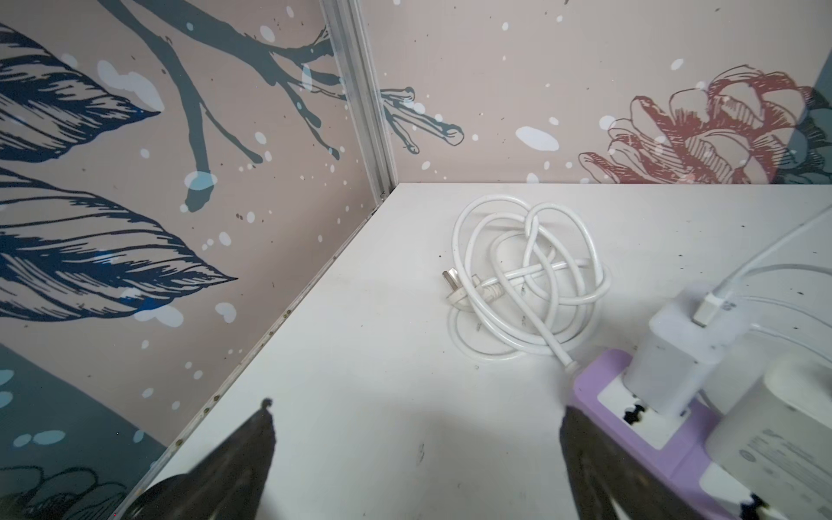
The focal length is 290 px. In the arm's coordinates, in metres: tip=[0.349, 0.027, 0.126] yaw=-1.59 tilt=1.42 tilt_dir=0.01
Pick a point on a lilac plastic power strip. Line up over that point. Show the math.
Lilac plastic power strip: pixel (602, 373)
Where the gripper would land: below the picture
Offset right in the picture ~ 0.105 m
Offset up in the picture ~ 0.059 m
Picture right, in the arm's axes = (cos(yaw), sin(yaw)) = (cos(-1.59), sin(-1.59)) = (-0.019, -1.000)
Picture up, in the arm's axes = (-sin(yaw), cos(yaw)) = (1.000, -0.019)
Move = offset right * picture right + offset up * picture up = 0.105 * (-0.019, -1.000) + 0.059 * (1.000, -0.019) = (0.057, -0.106) m
Goal = tip + move = (0.349, 0.027) + (0.057, -0.106) = (0.406, -0.079) m
Distance to move = sqrt(0.057**2 + (-0.106)**2) = 0.120 m
Lined up before moving (within 0.02 m)? 0.120 >= 0.02, so no
